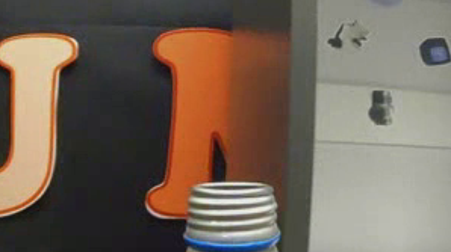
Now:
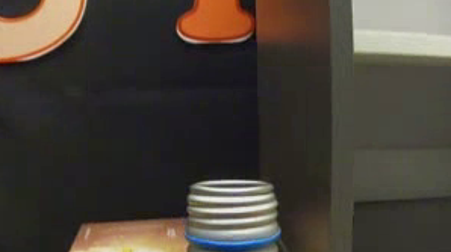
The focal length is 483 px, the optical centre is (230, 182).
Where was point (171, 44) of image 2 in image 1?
[141, 217]
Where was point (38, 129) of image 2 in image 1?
out of view
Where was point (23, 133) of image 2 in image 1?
out of view
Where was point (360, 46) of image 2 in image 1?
out of view
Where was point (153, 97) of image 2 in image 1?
out of view
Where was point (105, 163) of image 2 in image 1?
out of view
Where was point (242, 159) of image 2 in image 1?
out of view
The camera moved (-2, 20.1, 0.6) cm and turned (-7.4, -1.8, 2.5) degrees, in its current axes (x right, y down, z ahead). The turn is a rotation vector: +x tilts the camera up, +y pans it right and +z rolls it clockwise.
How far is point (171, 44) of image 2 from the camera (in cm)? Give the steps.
In image 1: (141, 217)
Lens distortion: too large to triangulate
Depth ≈ 69.3 cm
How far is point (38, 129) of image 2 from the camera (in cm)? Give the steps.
In image 1: out of view, so can't triangulate
Depth ≈ 71.4 cm
